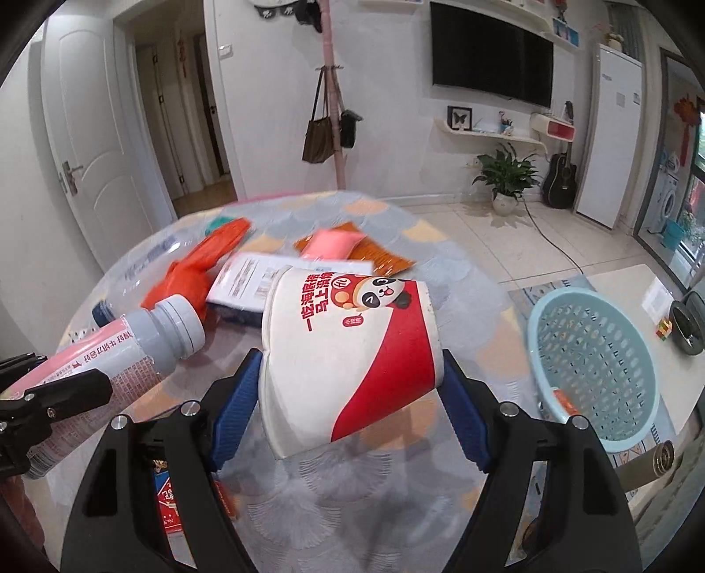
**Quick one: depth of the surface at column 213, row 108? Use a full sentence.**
The surface at column 213, row 108 lies at roughly 2.46 m from the camera.

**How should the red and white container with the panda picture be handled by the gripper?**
It should be gripped gently and evenly on its sides so that the container is not crushed or dropped.

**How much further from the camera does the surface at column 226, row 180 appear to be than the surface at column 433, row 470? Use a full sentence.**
Taking the surface at column 433, row 470 as the reference, the surface at column 226, row 180 is farther away by 2.67 m.

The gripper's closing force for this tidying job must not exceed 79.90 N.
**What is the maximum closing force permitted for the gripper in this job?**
The maximum permitted closing force is 79.90 N.

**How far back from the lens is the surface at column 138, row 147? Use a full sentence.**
The surface at column 138, row 147 lies at roughly 1.38 m from the camera.

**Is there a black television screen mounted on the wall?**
Yes, a black television screen is mounted on the wall.

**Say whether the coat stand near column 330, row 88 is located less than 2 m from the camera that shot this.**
yes

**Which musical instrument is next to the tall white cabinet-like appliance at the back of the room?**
A dark guitar is next to the tall white appliance.

